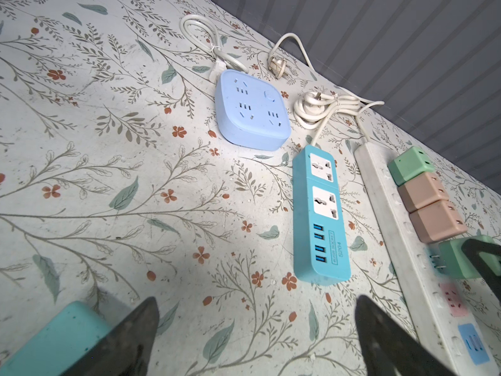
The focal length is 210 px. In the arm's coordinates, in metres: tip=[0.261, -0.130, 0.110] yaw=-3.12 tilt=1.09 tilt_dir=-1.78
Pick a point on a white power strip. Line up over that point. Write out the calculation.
White power strip: at (447, 328)
Going straight down, the gripper lands at: (204, 322)
Gap right in the image: about 0.263 m
Gap up in the image: about -0.006 m
Image right, in the arm's axes = (cos(yaw), sin(yaw)) = (cos(-3.12), sin(-3.12)) = (-1.000, -0.022)
Image up, in the arm's axes = (-sin(yaw), cos(yaw)) = (0.022, -1.000)
Move = gap right * image right + gap up * image up = 0.263 * (-1.000, -0.022) + (-0.006) * (0.022, -1.000) = (-0.263, 0.000) m
Goal = tip + move = (0.261, -0.130) + (-0.263, 0.000) = (-0.002, -0.130) m
Distance to move = sqrt((-0.263)^2 + 0.000^2) = 0.263 m
Lined up already (within 0.02 m)? 0.263 >= 0.02, so no
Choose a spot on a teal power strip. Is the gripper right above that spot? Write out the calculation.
Teal power strip: at (322, 259)
Going straight down, the gripper lands at: (204, 322)
Gap right in the image: about 0.104 m
Gap up in the image: about 0.050 m
Image right, in the arm's axes = (cos(yaw), sin(yaw)) = (cos(-3.12), sin(-3.12)) = (-1.000, -0.022)
Image up, in the arm's axes = (-sin(yaw), cos(yaw)) = (0.022, -1.000)
Move = gap right * image right + gap up * image up = 0.104 * (-1.000, -0.022) + 0.050 * (0.022, -1.000) = (-0.103, -0.052) m
Goal = tip + move = (0.261, -0.130) + (-0.103, -0.052) = (0.158, -0.182) m
Distance to move = sqrt((-0.103)^2 + (-0.052)^2) = 0.115 m
Lined up (within 0.02 m)? 0.115 >= 0.02, so no
